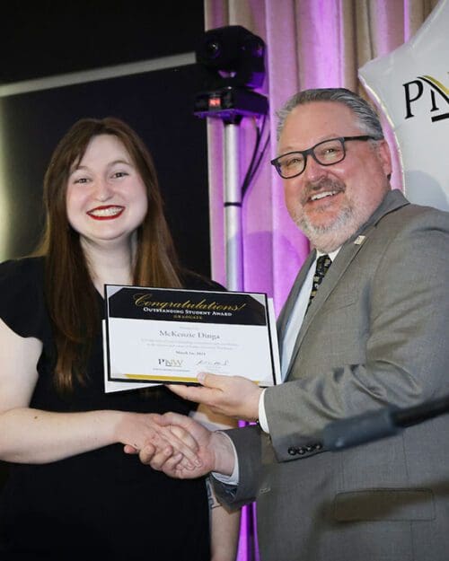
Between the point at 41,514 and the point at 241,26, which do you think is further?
the point at 241,26

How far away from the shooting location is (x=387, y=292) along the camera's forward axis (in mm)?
2139

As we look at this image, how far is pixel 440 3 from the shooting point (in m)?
2.79

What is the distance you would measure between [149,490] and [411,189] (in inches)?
47.1

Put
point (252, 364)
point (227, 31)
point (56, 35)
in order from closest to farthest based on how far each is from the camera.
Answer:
point (252, 364), point (227, 31), point (56, 35)

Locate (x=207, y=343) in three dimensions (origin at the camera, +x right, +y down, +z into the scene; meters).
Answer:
(-0.05, 0.17, 2.43)

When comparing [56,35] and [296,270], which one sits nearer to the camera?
[296,270]

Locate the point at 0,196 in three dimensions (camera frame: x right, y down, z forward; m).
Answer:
(-1.18, -0.45, 4.72)

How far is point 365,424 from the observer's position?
1.06 meters

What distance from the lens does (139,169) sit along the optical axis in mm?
2812

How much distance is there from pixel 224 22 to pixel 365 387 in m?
2.45

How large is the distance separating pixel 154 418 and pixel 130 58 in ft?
7.96

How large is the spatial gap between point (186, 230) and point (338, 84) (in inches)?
40.9

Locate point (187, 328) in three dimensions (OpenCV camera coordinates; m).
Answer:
(-0.10, 0.13, 2.45)

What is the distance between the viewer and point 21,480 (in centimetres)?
256

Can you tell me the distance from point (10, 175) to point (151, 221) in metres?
2.05

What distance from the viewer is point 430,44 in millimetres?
2758

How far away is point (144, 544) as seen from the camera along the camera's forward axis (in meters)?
2.54

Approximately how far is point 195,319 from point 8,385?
0.56 metres

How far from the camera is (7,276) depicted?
2693 millimetres

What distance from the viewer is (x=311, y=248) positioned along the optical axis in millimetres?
3709

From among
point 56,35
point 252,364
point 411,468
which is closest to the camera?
point 411,468
